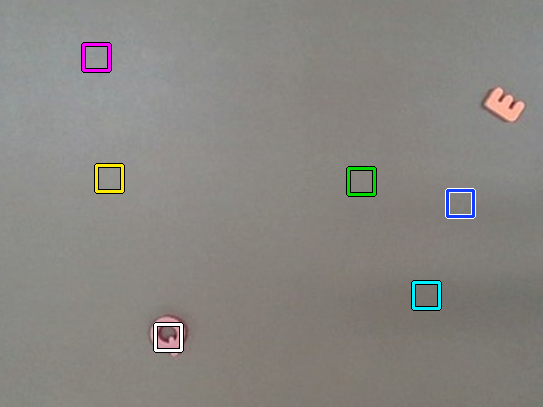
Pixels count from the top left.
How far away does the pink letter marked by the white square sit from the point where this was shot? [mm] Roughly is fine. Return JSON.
{"value_mm": 623}
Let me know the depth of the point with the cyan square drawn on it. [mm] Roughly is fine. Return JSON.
{"value_mm": 616}
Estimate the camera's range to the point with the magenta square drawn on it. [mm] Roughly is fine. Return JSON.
{"value_mm": 598}
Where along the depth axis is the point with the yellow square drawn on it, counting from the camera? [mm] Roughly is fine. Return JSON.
{"value_mm": 610}
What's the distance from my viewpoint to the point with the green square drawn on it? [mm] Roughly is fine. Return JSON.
{"value_mm": 605}
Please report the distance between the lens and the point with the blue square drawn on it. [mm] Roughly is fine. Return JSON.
{"value_mm": 605}
